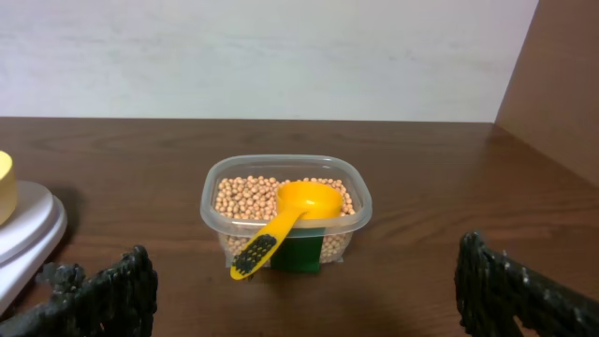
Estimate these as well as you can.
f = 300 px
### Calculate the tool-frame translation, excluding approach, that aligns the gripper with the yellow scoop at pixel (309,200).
right: 0.011 m; down: 0.079 m

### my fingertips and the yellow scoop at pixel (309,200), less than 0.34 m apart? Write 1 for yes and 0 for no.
1

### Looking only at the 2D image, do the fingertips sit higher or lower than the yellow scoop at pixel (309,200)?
lower

